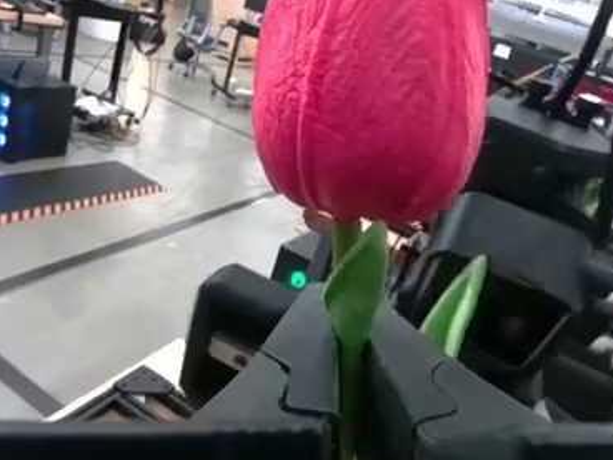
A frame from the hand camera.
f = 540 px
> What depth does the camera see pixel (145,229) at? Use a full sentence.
In camera coordinates, pixel (145,229) has a depth of 125.0 inches.
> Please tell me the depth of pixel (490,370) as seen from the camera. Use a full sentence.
The camera sees pixel (490,370) at a depth of 7.7 inches.
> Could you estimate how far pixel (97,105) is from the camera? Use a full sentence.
The camera depth at pixel (97,105) is 172.5 inches.
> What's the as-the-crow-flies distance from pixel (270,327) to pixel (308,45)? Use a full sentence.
Going straight from pixel (270,327) to pixel (308,45) covers 5.1 inches.
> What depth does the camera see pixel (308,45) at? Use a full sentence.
From the lens, pixel (308,45) is about 3.1 inches away.
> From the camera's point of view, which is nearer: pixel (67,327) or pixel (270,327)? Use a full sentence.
In the depth comparison of pixel (67,327) and pixel (270,327), the closer one is pixel (270,327).
